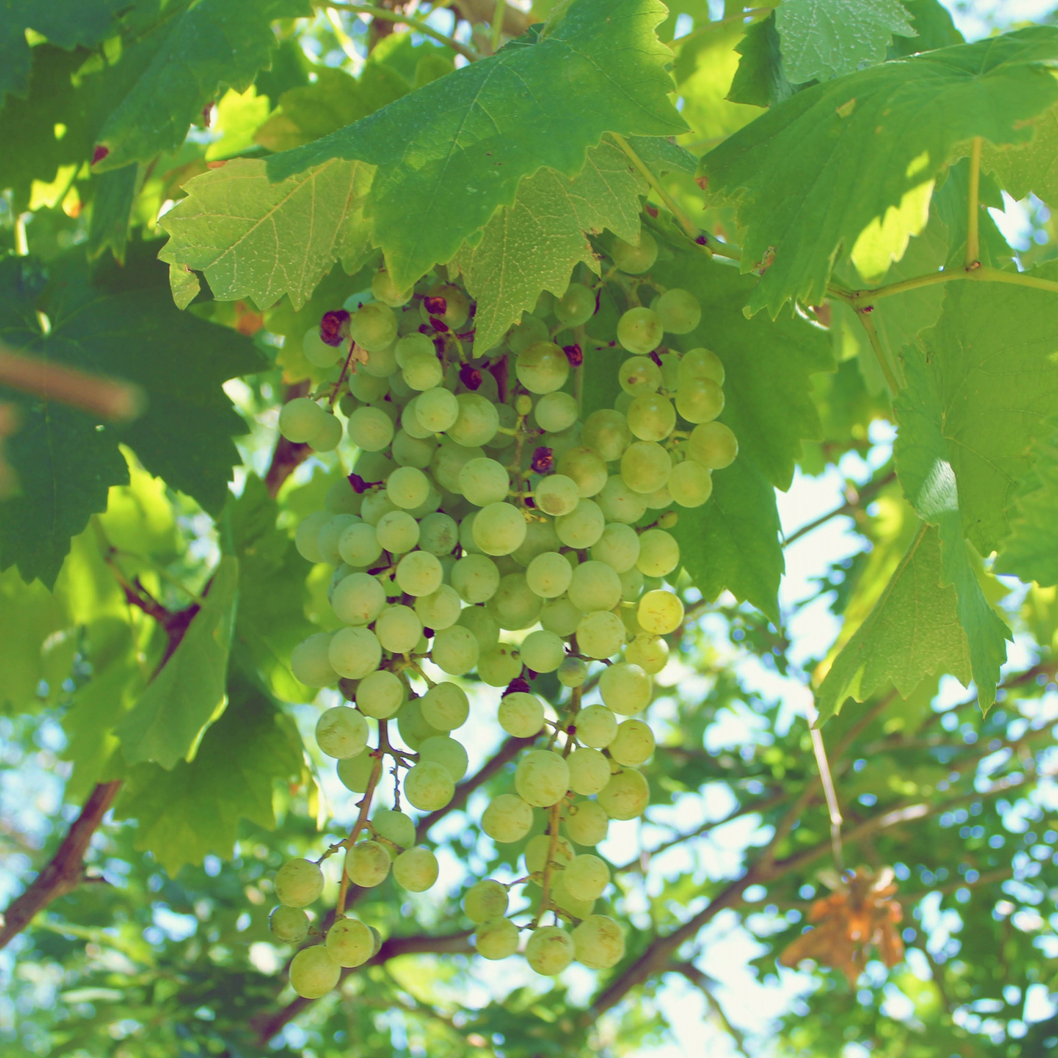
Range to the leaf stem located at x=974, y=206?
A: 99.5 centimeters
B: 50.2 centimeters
B: 50.2 centimeters
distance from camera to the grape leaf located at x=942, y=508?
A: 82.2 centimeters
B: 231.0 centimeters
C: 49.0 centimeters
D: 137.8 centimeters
C: 49.0 centimeters
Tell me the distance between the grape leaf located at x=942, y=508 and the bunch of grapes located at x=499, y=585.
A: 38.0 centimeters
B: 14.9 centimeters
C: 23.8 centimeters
B: 14.9 centimeters
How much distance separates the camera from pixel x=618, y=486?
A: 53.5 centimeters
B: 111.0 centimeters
A: 53.5 centimeters
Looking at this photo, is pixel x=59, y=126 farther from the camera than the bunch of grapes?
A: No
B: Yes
B: Yes
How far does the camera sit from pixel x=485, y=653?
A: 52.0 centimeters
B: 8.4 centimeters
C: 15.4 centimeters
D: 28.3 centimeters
A: 52.0 centimeters
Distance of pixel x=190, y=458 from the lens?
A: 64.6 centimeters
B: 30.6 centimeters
A: 64.6 centimeters
